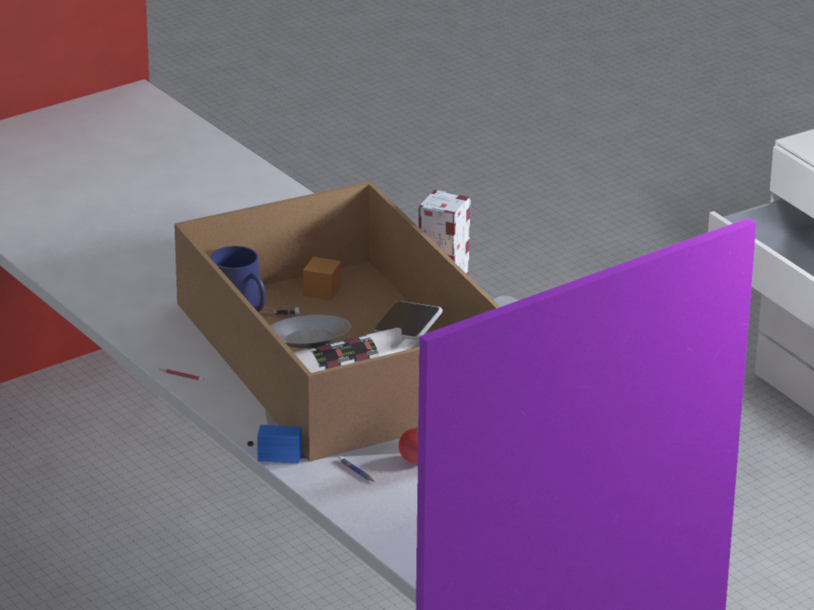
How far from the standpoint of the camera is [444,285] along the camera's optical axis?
513.3cm

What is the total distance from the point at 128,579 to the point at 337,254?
794 mm

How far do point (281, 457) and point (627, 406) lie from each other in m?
0.63

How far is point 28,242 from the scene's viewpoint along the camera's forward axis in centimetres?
549.6

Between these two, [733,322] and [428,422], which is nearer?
[428,422]

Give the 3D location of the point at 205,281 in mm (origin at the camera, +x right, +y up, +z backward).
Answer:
(-363, 42, -5120)

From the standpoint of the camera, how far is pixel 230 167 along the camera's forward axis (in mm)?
5783

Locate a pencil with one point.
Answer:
(355, 468)

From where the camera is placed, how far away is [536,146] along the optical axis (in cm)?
728.9

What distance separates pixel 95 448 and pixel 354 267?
0.91 meters

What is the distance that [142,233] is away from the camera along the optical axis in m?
5.53

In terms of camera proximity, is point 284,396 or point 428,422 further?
point 284,396

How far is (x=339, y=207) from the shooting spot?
5349 mm

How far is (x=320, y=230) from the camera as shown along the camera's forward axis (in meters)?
5.35

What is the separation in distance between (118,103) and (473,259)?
43.65 inches

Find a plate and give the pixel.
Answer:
(310, 329)

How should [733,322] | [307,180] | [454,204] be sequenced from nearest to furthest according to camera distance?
[733,322]
[454,204]
[307,180]

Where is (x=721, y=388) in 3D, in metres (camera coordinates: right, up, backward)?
(0.520, -0.138, -4.698)

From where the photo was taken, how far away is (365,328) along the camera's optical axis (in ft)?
17.11
